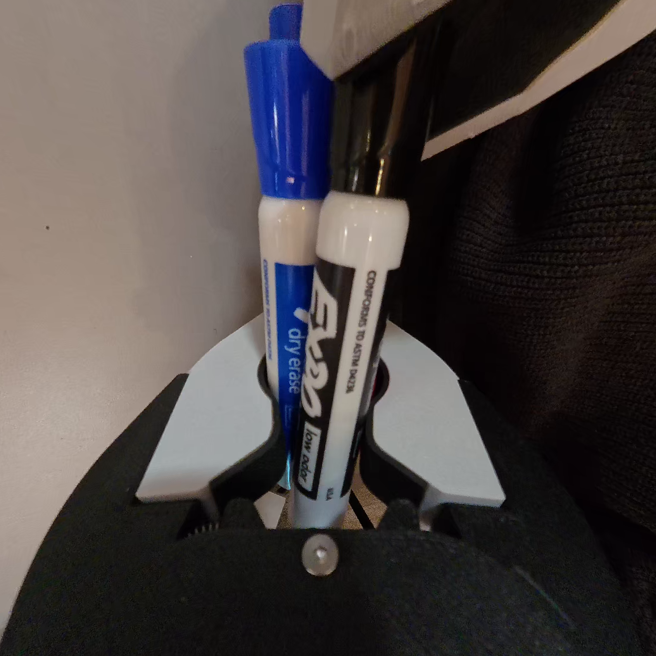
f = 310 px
**Question:** From the camera, how far is the blue marker at pixel (286, 227)? Answer in a sentence.
**Answer:** The blue marker at pixel (286, 227) lies at roughly 65mm from the camera.

**Question:** Is the black marker at pixel (350, 332) more in the foreground than the spot at (428, 316)? Return a boolean.
**Answer:** true

**Question:** Find which of the spot at (403, 47) and the spot at (292, 339) lies farther from the camera. Answer in a sentence.
**Answer:** Between the spot at (403, 47) and the spot at (292, 339), the more distant from the lens is the spot at (292, 339).

**Question:** Straight-line distance, the spot at (292, 339) to the black marker at pixel (350, 332)? Answer in a sentence.
**Answer:** The actual distance between the spot at (292, 339) and the black marker at pixel (350, 332) is close to 21mm.

**Question:** Is the spot at (508, 452) more in the foreground than the spot at (17, 85)? Return a boolean.
**Answer:** true

**Question:** Can you tell if the spot at (29, 83) is closer to the camera than the spot at (523, 418)? Return a boolean.
**Answer:** true

